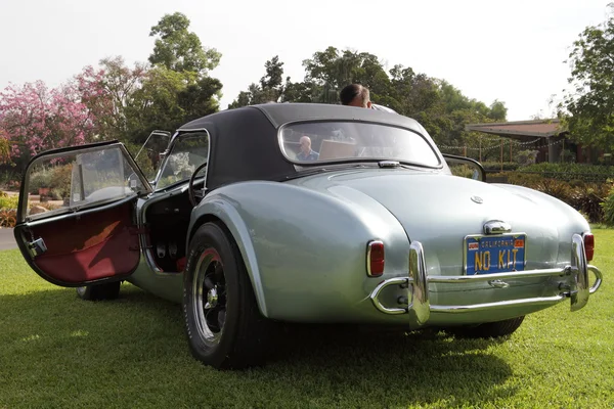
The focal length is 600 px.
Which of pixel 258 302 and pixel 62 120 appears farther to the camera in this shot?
pixel 62 120

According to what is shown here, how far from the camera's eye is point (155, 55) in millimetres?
56594

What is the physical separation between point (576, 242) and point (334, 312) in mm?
1375

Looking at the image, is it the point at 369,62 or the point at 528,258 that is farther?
the point at 369,62

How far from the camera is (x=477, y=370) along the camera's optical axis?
332 centimetres

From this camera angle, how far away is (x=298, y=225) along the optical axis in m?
2.90

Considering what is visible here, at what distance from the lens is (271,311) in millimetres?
2996

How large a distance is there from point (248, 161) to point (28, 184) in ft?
5.56

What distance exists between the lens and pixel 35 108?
33781mm

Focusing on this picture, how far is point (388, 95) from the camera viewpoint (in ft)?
137

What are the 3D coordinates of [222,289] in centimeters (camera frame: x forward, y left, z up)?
(350, 49, -50)

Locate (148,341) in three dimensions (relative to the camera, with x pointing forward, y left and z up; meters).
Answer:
(4.05, 1.06, -0.92)

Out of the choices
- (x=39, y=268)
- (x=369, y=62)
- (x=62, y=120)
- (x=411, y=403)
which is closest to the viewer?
(x=411, y=403)

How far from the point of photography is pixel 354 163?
372 cm

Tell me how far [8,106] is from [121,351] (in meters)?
33.8

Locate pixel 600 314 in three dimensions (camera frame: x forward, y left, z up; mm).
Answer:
(4688, -2283, -857)

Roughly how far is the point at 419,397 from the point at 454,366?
0.57 meters

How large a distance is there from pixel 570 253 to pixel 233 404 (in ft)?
6.27

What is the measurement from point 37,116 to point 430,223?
34.9 metres

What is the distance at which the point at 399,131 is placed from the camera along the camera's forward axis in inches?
165

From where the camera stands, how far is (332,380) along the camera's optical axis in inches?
123

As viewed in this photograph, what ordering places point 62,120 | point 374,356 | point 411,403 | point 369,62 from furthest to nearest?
point 369,62
point 62,120
point 374,356
point 411,403
